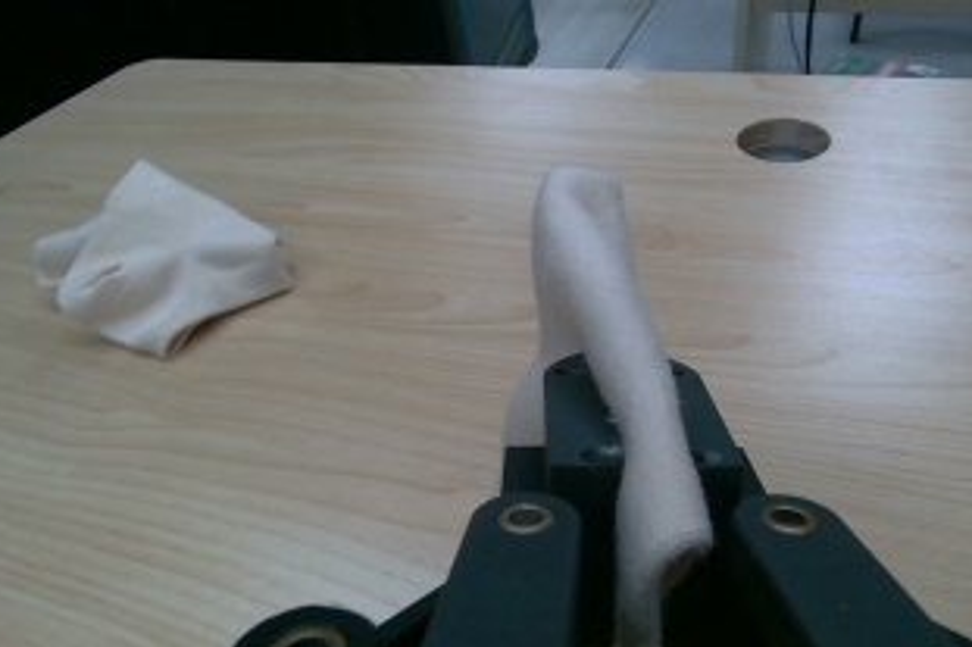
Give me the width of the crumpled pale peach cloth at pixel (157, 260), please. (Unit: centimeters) 8.4 centimeters
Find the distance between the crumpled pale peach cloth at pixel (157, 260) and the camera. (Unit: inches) 12.1 inches
